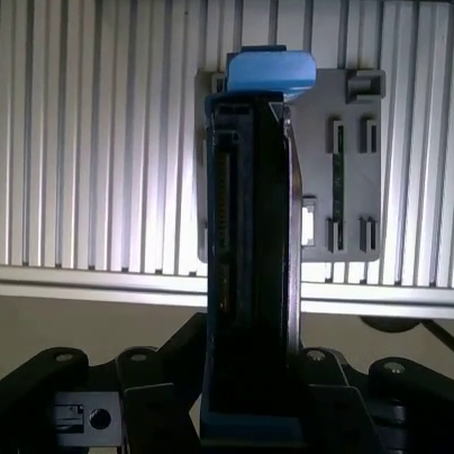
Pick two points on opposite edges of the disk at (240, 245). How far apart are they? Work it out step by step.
Real size ~ 2.4 cm
Endpoints: (208, 244), (299, 247)
Size in pixels = sqrt((299 - 208)**2 + (247 - 244)**2) = 91 px
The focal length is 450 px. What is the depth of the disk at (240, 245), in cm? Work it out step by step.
Distance = focal length * real size / size in pixels = 450 * 2.4 / 91 = 11.9 cm
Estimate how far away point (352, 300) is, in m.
0.540
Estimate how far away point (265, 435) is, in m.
0.103
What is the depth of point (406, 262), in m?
0.534
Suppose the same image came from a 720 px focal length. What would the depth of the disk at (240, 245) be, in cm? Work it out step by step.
Distance = focal length * real size / size in pixels = 720 * 2.4 / 91 = 19.0 cm
